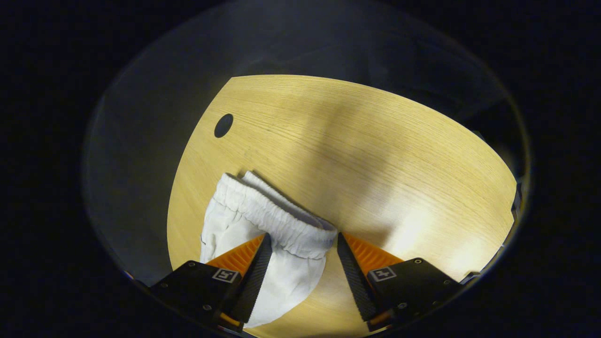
Q1. For this image, determine the depth of the gathered elastic waistband at (277, 220). Use centimetres.
A1. 15.0 cm.

Q2. Looking at this photo, is the surface at (261, 149) or the surface at (181, 125) farther from where the picture was taken?
A2. The surface at (181, 125).

Q3. camera to the surface at (306, 272) distance pls
Use centimetres.
A3. 13.1 cm.

